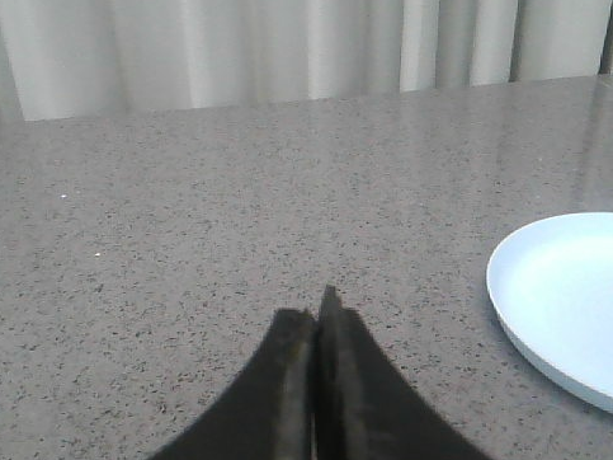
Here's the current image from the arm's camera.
> Estimate depth: the point at (300, 90). Answer in a sentence.
The camera is 711 millimeters from the point at (300, 90).
> What's the distance to the point at (150, 107) from the camera position? Answer in a sentence.
It's roughly 709 millimeters from the lens.
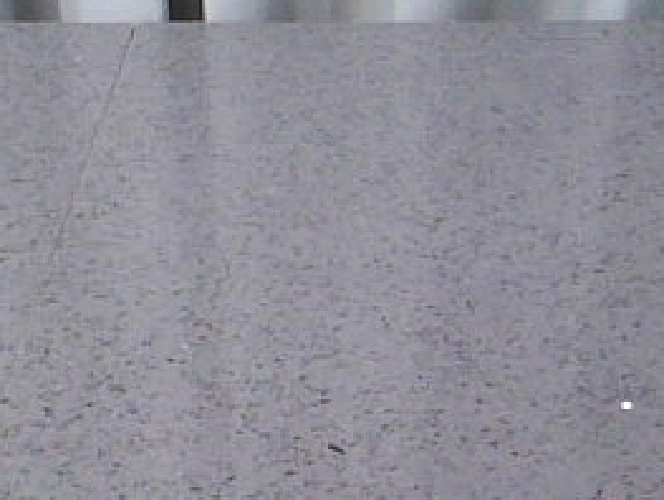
> Estimate depth: the point at (109, 218). Answer in a sentence.
The camera is 551 millimeters from the point at (109, 218).
> What's the distance to the point at (622, 29) from the camera position? Answer in a sentence.
It's roughly 713 millimeters from the lens.
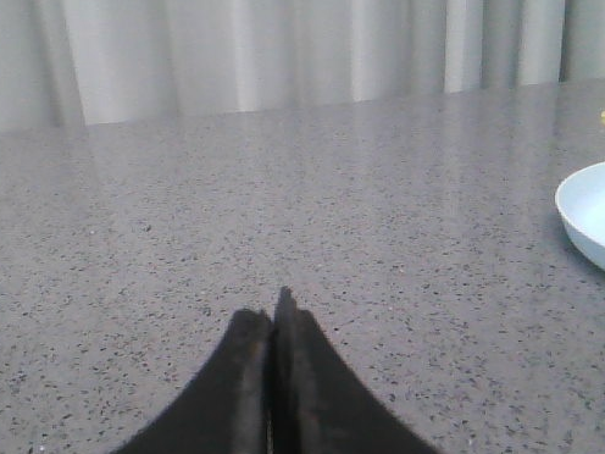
> Estimate depth: the point at (94, 293). Answer in a sentence.
The camera is 317 millimeters from the point at (94, 293).
> What's the distance to the point at (148, 292) from the camera position? Answer in a sentence.
It's roughly 315 millimeters from the lens.
